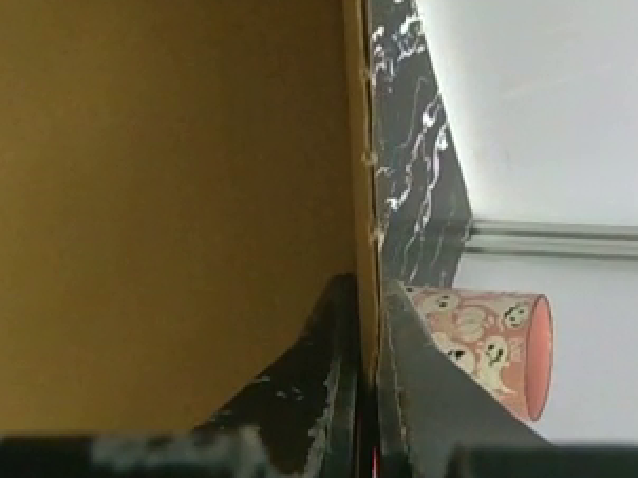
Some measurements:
How much distance separates the camera from the surface at (11, 341)? ~165 mm
depth of the surface at (575, 24) relative to the surface at (1, 140), how much more ~504 mm
What's the distance to the surface at (233, 49) from the camera position? ~153 mm
Need depth of the surface at (224, 193) from the camera. ~159 mm
Depth of the surface at (108, 172) from the viewer? ~161 mm
Looking at this photo, what's the depth of the surface at (77, 81)? ~158 mm
